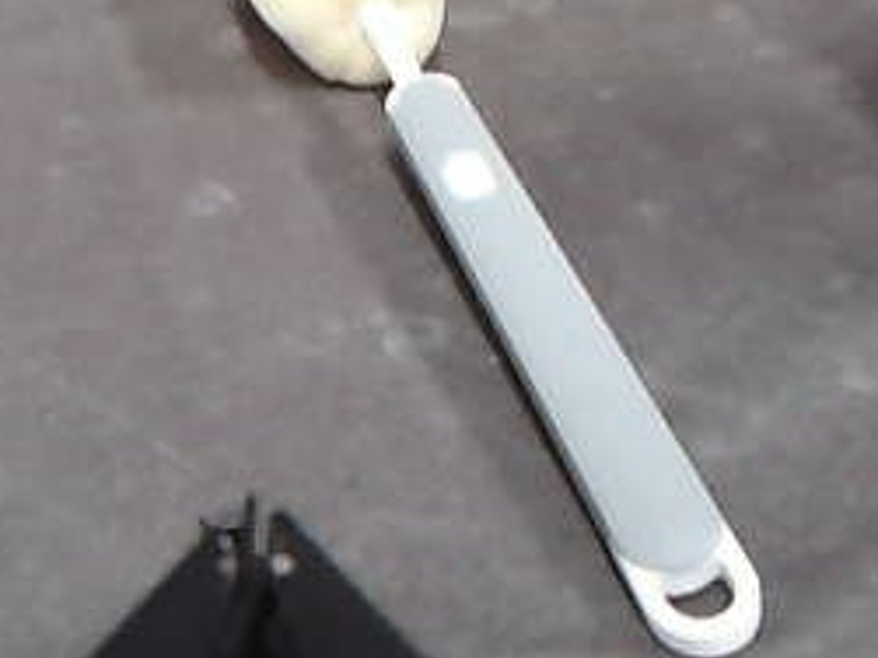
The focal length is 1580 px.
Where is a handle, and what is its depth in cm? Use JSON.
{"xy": [666, 533], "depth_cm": 26.2}
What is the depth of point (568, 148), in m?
0.38
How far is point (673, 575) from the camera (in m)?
0.26
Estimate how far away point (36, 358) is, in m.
0.33
